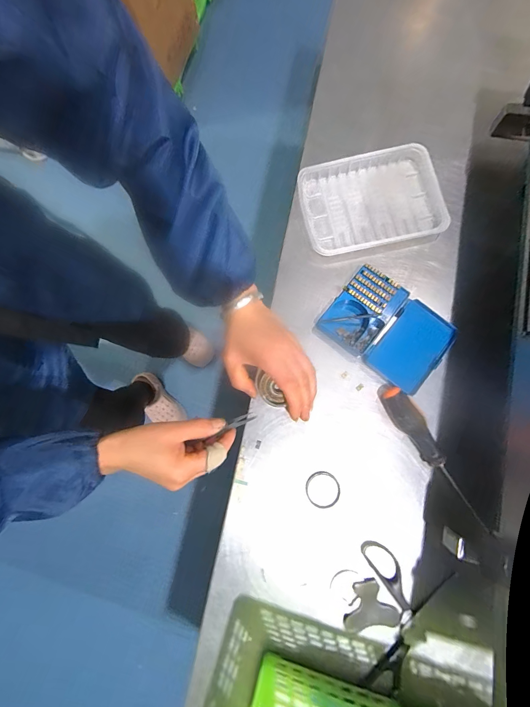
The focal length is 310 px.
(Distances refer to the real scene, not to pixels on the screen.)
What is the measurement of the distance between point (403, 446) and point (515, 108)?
459 mm

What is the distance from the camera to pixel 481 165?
46.7cm

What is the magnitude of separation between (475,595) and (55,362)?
66.4cm

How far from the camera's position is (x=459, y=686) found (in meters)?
0.342

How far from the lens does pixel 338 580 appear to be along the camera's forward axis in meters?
0.357

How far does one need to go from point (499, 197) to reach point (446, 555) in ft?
1.576

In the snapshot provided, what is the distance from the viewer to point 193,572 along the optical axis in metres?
1.151

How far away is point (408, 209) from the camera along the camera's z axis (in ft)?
1.450

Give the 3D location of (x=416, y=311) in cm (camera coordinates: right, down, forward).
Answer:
(19.4, -5.4, 39.9)

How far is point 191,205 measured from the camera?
302mm

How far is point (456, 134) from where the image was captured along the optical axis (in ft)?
1.551

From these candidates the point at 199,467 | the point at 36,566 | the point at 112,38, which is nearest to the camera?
the point at 112,38

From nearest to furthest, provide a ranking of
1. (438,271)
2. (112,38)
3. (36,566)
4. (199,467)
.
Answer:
(112,38)
(199,467)
(438,271)
(36,566)

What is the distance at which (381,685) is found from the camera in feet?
1.102

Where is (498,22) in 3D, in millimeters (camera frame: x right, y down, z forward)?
(389, -552, 520)

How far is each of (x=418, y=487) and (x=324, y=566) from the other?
0.144 meters

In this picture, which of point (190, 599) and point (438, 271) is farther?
point (190, 599)

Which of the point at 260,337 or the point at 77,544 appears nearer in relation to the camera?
the point at 260,337

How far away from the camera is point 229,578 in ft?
1.181

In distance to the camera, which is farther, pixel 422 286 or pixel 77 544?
pixel 77 544

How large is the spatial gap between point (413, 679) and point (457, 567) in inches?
5.00

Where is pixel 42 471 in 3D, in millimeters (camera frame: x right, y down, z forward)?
(-215, 114, 302)

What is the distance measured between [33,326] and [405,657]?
59.7 cm
